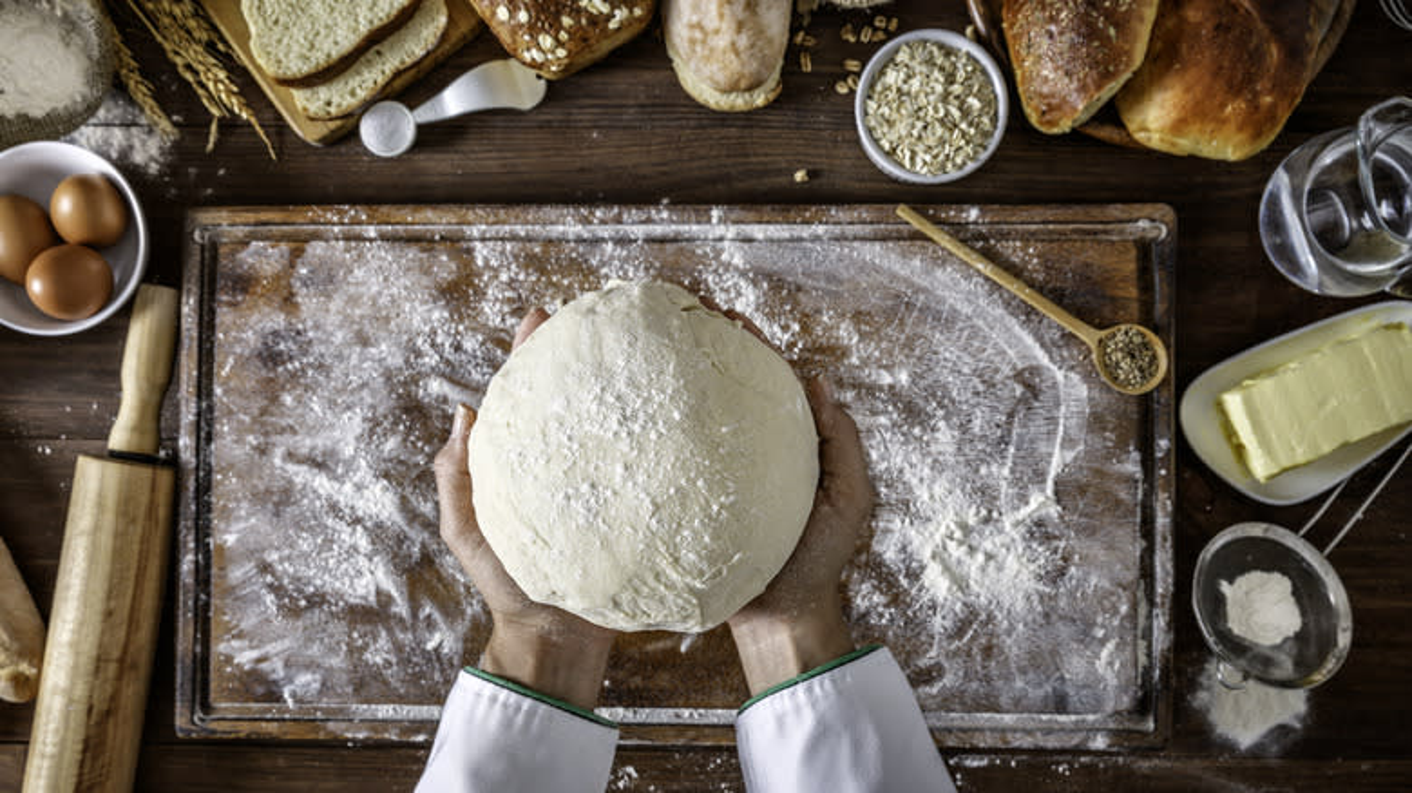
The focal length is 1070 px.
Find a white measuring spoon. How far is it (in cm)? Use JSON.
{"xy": [449, 104], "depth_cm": 69.1}
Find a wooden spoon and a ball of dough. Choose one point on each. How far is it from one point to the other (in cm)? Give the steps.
Wooden spoon: at (1058, 314), depth ≈ 67.2 cm
Ball of dough: at (643, 460), depth ≈ 52.1 cm
Offset across the image ≈ 26.5 cm
Depth offset = 67.2 − 52.1 = 15.1 cm
Straight-line distance = √(offset across the image² + depth offset²) = √(26.5² + 15.1²) = 30.5 cm
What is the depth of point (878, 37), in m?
0.705
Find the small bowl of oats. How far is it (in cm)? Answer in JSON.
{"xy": [931, 107], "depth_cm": 67.3}
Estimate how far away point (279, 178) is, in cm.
70.8
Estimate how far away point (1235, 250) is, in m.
0.705
